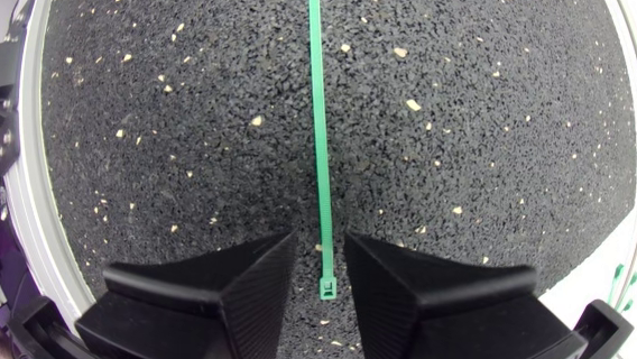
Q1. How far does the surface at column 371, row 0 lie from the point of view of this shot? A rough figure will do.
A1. 10 centimeters.

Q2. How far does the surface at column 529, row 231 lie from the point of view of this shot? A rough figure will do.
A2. 12 centimeters.

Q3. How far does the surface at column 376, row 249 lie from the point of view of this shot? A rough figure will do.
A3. 8 centimeters.

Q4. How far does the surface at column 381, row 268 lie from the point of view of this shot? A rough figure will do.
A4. 6 centimeters.

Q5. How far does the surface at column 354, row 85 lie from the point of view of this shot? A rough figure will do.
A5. 11 centimeters.

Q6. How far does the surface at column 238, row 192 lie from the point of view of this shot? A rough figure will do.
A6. 12 centimeters.

